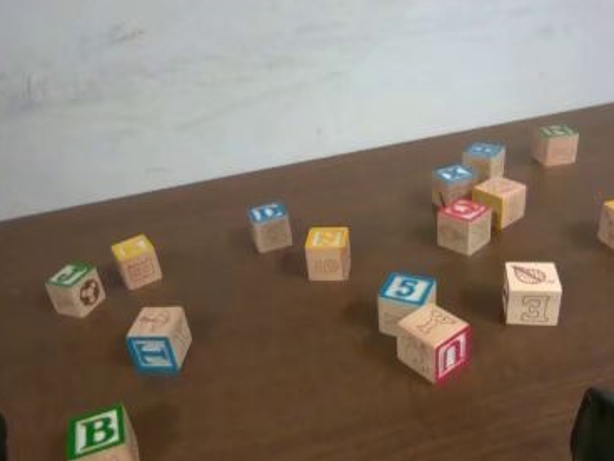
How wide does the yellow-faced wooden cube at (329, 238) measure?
~3 centimetres
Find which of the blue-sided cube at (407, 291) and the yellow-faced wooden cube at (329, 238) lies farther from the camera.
The yellow-faced wooden cube
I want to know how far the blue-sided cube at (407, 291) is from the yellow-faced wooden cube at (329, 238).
~9 centimetres
